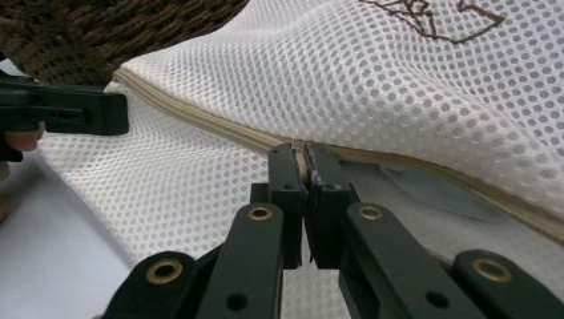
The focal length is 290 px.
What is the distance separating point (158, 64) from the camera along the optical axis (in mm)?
155

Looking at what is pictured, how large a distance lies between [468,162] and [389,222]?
0.118 ft

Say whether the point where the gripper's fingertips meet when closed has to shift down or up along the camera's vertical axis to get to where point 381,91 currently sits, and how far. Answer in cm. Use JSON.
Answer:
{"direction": "up", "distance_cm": 3.1}

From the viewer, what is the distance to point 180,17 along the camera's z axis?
0.230m

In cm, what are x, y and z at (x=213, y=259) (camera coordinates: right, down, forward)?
(-1.5, 2.2, 6.2)

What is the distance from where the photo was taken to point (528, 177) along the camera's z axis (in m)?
0.076

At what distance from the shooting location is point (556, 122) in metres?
0.080

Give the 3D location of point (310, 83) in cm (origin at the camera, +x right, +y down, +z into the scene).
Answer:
(1.2, -3.0, 11.4)

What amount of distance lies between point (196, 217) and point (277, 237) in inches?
2.57

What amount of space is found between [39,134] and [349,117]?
174mm

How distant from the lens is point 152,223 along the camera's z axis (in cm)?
12.3

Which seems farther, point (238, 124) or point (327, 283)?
point (238, 124)

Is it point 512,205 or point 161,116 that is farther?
point 161,116

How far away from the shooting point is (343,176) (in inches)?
3.16

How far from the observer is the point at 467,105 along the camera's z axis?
8.1cm

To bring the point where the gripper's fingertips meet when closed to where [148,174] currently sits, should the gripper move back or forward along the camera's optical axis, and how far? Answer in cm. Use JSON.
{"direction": "forward", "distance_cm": 2.5}

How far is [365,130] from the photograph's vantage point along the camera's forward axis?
9.5 centimetres

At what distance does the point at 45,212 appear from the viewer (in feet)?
0.622

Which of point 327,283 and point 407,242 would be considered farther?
point 327,283

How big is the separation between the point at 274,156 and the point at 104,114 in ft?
0.363

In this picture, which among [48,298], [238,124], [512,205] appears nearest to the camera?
[512,205]

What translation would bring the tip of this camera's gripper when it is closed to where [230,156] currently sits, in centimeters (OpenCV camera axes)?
(-3.0, -0.8, 0.8)

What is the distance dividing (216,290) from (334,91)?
84 millimetres

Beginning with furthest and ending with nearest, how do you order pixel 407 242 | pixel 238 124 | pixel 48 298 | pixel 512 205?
pixel 48 298
pixel 238 124
pixel 512 205
pixel 407 242

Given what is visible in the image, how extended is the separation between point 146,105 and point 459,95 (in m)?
0.141

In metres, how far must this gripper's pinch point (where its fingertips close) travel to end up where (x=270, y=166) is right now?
0.028

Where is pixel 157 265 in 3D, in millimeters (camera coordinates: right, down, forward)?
(-24, 21, 56)
